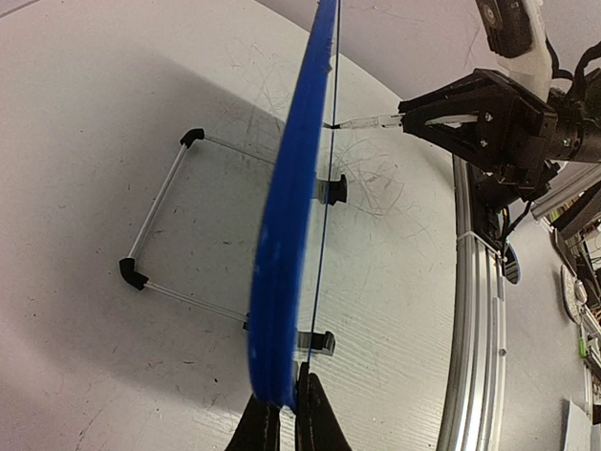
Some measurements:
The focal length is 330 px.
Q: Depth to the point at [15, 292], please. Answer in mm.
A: 161 mm
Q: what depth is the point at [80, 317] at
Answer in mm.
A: 180 mm
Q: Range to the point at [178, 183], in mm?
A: 268 mm
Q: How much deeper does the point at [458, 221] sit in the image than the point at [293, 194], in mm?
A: 413 mm
